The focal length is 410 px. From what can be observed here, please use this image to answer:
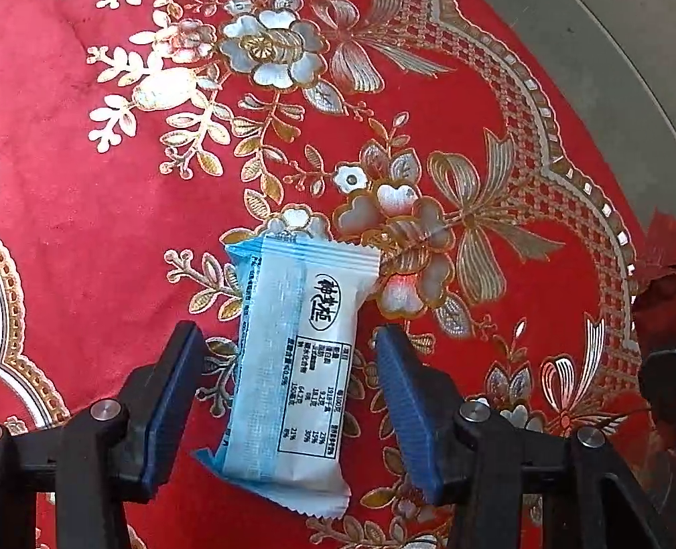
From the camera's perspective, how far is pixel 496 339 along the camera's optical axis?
0.525 feet

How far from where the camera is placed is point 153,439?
7.2cm

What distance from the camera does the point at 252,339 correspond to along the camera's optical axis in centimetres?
10.7

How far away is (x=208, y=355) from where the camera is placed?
128 mm

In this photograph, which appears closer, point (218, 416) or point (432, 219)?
point (218, 416)

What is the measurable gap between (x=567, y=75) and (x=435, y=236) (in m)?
0.34

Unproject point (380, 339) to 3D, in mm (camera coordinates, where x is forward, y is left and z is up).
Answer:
(118, -13, -19)

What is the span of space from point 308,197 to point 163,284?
0.200ft

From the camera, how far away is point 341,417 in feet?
0.36

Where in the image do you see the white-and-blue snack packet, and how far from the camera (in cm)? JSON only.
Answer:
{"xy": [293, 373], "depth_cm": 10.9}

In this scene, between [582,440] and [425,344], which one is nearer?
[582,440]

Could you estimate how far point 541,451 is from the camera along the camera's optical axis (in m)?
0.08

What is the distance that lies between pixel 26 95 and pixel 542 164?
0.25 m

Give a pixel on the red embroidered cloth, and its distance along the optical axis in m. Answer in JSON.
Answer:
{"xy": [38, 80], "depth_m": 0.126}

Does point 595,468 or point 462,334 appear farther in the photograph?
point 462,334

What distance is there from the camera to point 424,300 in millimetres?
154

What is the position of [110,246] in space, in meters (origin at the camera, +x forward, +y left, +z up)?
(0.125, 0.077, 0.009)

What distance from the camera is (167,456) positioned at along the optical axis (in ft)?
0.25
